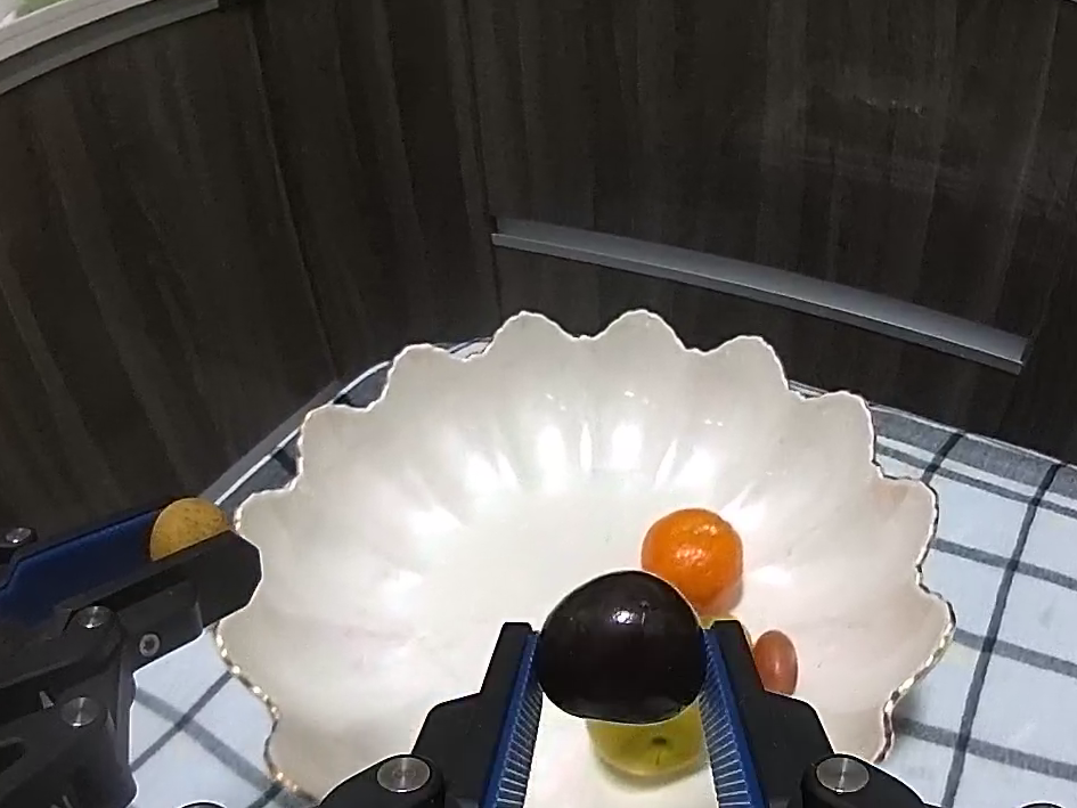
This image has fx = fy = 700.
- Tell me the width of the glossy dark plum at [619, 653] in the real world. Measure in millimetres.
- ~27 millimetres
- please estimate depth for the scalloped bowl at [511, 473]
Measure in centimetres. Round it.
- ~36 centimetres
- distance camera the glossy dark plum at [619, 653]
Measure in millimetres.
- ~106 millimetres
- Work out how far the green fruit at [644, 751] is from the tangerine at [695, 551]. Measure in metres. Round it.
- ~0.09 metres
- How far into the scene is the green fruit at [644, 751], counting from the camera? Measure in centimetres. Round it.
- ~23 centimetres
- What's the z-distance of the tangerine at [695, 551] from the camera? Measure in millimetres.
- ~284 millimetres
